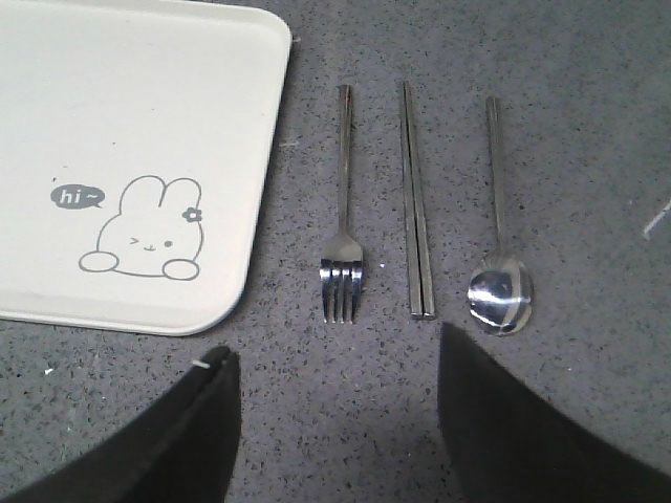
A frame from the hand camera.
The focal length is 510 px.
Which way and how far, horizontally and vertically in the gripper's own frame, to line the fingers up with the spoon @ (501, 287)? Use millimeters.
Shift 94 mm to the right and 61 mm down.

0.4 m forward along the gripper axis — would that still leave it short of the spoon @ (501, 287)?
no

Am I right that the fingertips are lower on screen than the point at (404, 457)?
No.

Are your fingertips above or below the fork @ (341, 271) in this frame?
In the frame, the fingertips are below the fork @ (341, 271).

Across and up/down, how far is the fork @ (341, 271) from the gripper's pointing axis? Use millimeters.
The sideways and vertical offset from the gripper's axis to the fork @ (341, 271) is 1 mm to the right and 53 mm down.

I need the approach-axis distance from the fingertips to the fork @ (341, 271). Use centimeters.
Approx. 17.7 cm.

